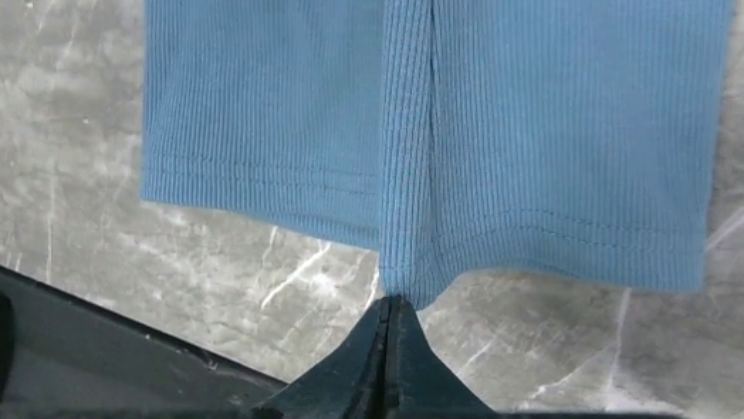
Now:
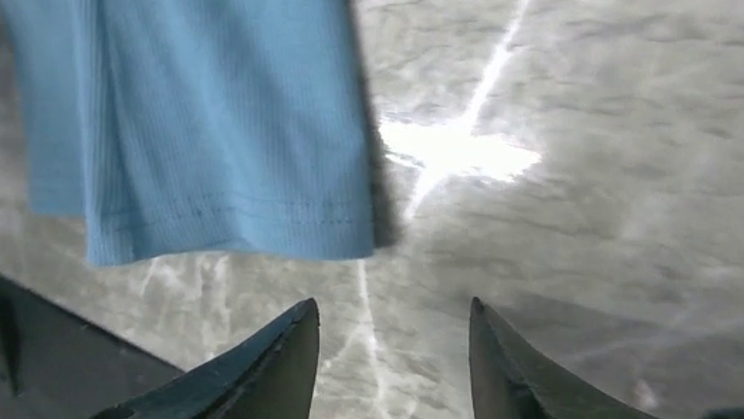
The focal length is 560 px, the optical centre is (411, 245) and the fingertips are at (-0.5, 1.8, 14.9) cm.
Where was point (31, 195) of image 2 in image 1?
[147, 177]
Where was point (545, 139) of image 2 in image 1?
out of view
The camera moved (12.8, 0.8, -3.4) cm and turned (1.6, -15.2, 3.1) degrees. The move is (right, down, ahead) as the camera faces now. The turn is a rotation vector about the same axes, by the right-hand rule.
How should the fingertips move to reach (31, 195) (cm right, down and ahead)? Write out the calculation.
Same point in image 1: (147, 177)
Lens distortion: small
Without the rotation = (147, 177) rotated by (-1.6, 15.2, -3.1) degrees = (310, 207)
Parallax in x = 310 - 31 = 279 px
Pixels from centre = 310 - 411 = -101 px
Depth = (focal length * move right - pixels from centre * move ahead) / parallax = (560 * 12.8 - (-101) * (-3.4)) / 279 = (7168 - 343.4) / 279 = 6824.6 / 279 = 24.5 cm
Right of the camera: about -16.8 cm
Down from the camera: about -2.2 cm
Offset = (right, down, depth) - fingertips = (-16.8, -2.2, 24.5) - (-0.5, 1.8, 14.9) = (-16.3, -4.0, 9.6) cm
Between the fingers? no
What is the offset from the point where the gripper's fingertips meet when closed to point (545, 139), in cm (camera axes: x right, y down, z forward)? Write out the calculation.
Same point in image 1: out of view, so can't triangulate
Depth by eye: about 14.0 cm
Right of the camera = (x - centre x) * depth / focal length = (545 - 411) * 14.0 / 560 = 3.4 cm
Down from the camera = (y - centre y) * depth / focal length = (139 - 245) * 14.0 / 560 = -2.6 cm
Offset = (right, down, depth) - fingertips = (3.4, -2.6, 14.0) - (-0.5, 1.8, 14.9) = (3.9, -4.4, -0.9) cm
Between the fingers? no
